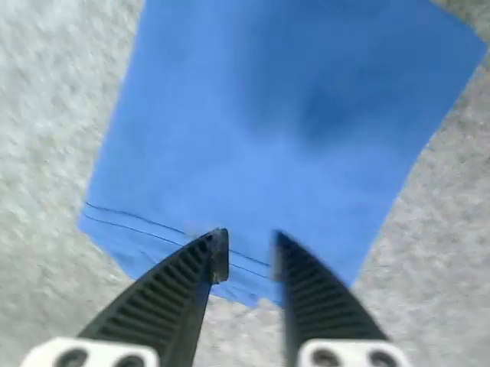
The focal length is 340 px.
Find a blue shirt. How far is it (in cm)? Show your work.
Position in the image: (291, 130)
Edges: (120, 89), (405, 177)
Size in pixels = √((405 − 120)² + (177 − 89)²) = 298 px
Physical size ≈ 16.0 cm
Distance from the camera = focal length × physical size / size in pixels = 340 × 16.0 / 298 = 18.3 cm
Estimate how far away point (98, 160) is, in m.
0.21
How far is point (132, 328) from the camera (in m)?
0.08
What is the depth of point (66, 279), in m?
0.23
